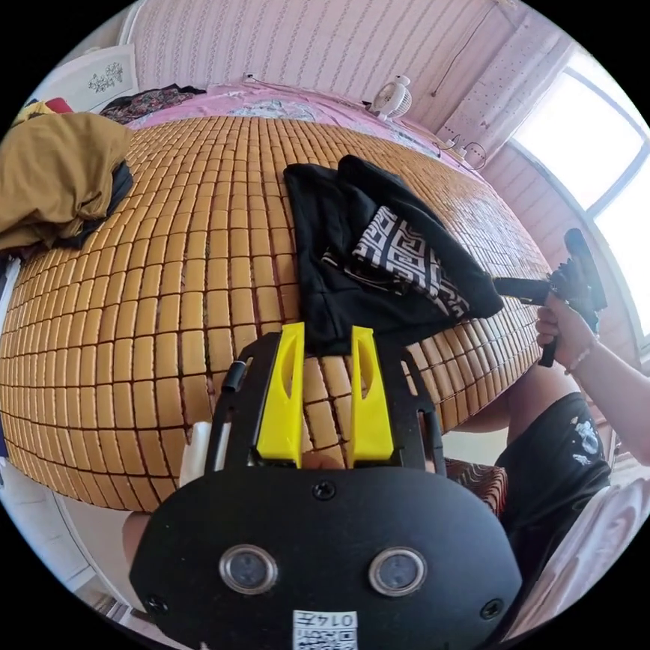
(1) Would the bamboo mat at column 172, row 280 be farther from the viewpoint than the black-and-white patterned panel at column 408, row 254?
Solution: no
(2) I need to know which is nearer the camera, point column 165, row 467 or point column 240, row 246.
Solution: point column 165, row 467
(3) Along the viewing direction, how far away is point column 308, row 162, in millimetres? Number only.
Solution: 379
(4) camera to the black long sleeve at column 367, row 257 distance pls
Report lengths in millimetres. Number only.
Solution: 245
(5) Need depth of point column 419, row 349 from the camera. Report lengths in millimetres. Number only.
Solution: 246
